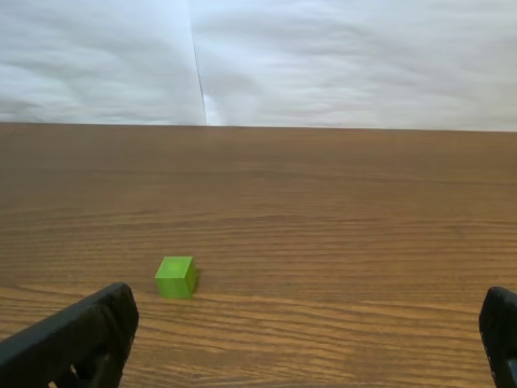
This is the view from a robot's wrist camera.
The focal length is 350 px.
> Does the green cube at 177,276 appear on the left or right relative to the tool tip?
left
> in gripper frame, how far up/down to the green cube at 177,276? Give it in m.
0.132 m down
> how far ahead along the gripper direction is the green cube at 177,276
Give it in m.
~0.163 m
